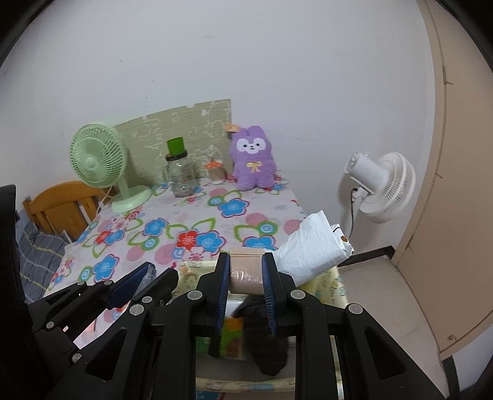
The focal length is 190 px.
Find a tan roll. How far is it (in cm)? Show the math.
Position in the image: (245, 261)
Edge pixels: (245, 294), (247, 247)
Size in the image = √((247 − 245)² + (294 − 247)²) = 47 px
True size ≈ 3.2 cm
Depth = focal length × true size ÷ size in the image = 190 × 3.2 ÷ 47 = 12.9 cm
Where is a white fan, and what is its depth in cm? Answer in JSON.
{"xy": [387, 181], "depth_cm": 52.9}
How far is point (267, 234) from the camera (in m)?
0.416
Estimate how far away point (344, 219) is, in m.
0.883
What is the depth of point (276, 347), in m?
0.166
